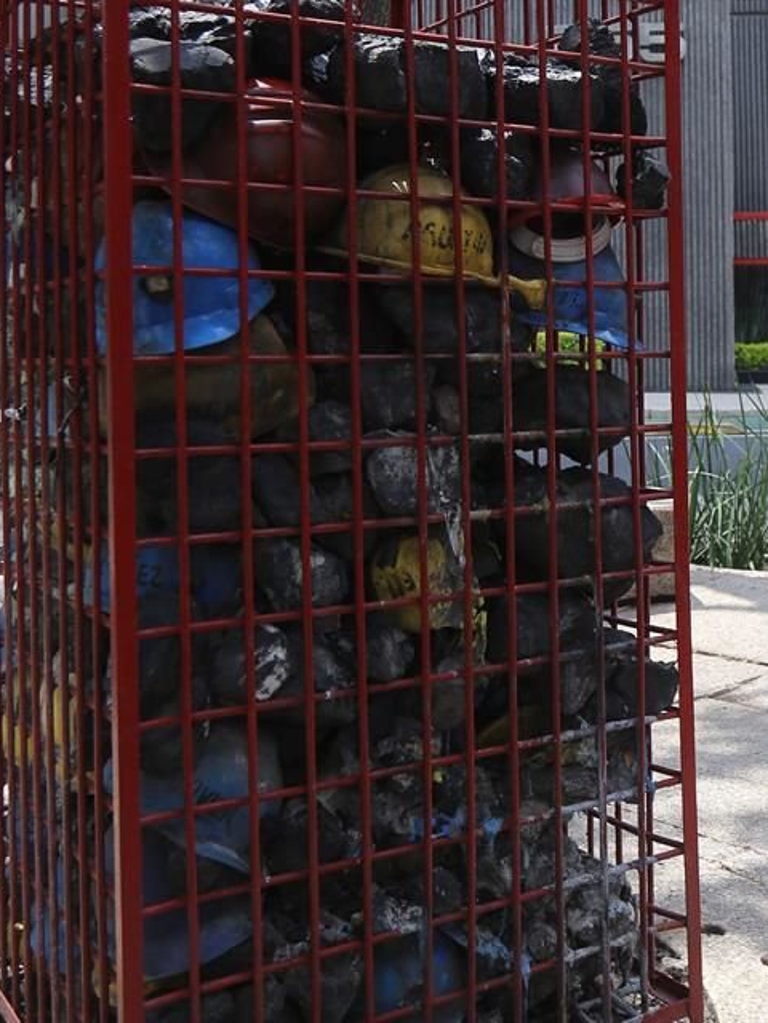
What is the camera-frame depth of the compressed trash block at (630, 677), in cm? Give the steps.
Opposite edges: (619, 630), (619, 718)
Actual span across the line of sight ≈ 13.9 cm
Apparent span = 718 − 630 = 88 px
Focal length ≈ 1420 px
Distance = focal length × actual span ÷ apparent span = 1420 × 13.9 ÷ 88 = 224.3 cm
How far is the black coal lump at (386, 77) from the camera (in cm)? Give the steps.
Opposite edges: (310, 66), (488, 85)
Actual span across the line of sight ≈ 23.7 cm
Apparent span = √((488 − 310)² + (85 − 66)²) = 179 px
Distance = focal length × actual span ÷ apparent span = 1420 × 23.7 ÷ 179 = 188.0 cm
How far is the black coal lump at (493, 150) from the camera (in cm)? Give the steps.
Opposite edges: (460, 164), (535, 164)
Actual span across the line of sight ≈ 10.5 cm
Apparent span = 535 − 460 = 75 px
Distance = focal length × actual span ÷ apparent span = 1420 × 10.5 ÷ 75 = 198.8 cm
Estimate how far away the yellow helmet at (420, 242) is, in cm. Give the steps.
Opposite edges: (329, 241), (546, 294)
Actual span across the line of sight ≈ 30.1 cm
Apparent span = √((546 − 329)² + (294 − 241)²) = 223 px
Distance = focal length × actual span ÷ apparent span = 1420 × 30.1 ÷ 223 = 191.7 cm
